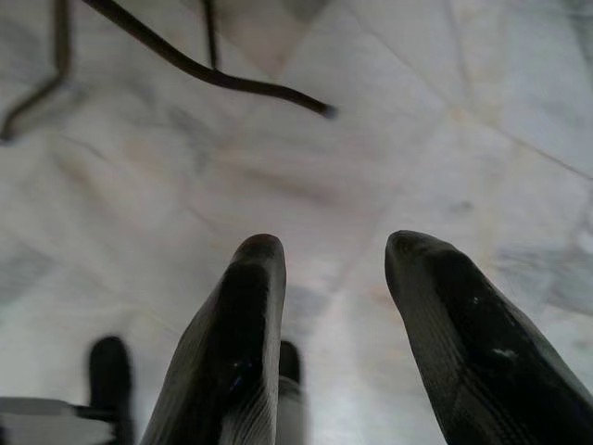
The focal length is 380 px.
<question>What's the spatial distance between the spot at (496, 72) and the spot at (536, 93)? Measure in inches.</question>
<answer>It comes to 3.8 inches.</answer>
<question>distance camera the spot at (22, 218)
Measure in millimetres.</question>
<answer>I'd say 714 millimetres.</answer>
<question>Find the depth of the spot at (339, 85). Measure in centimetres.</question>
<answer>Maybe 78.8 centimetres.</answer>
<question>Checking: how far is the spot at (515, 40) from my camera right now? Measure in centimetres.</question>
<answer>Maybe 81.3 centimetres.</answer>
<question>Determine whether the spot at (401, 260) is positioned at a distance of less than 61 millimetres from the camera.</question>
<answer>no</answer>
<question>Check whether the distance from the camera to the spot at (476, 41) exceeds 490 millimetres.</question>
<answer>yes</answer>
